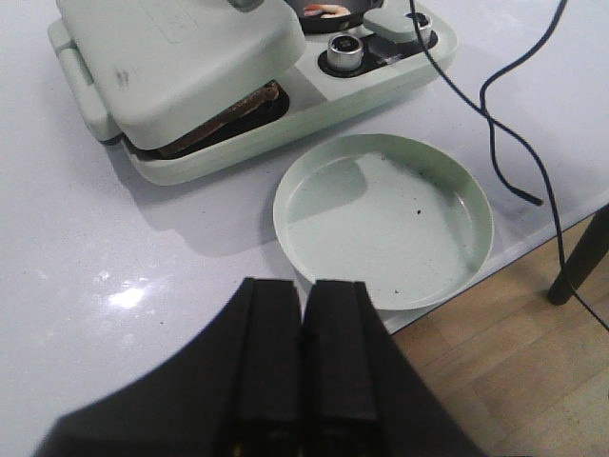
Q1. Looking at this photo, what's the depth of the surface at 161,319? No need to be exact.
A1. 36 cm.

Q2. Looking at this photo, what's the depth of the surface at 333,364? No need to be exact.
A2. 8 cm.

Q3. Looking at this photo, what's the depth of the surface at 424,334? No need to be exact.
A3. 115 cm.

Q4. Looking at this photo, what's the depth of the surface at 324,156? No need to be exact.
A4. 44 cm.

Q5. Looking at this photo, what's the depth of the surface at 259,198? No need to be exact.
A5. 43 cm.

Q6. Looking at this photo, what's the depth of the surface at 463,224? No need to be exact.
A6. 41 cm.

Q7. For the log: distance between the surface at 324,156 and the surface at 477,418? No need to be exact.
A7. 86 cm.

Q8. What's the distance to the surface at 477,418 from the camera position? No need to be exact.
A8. 103 cm.

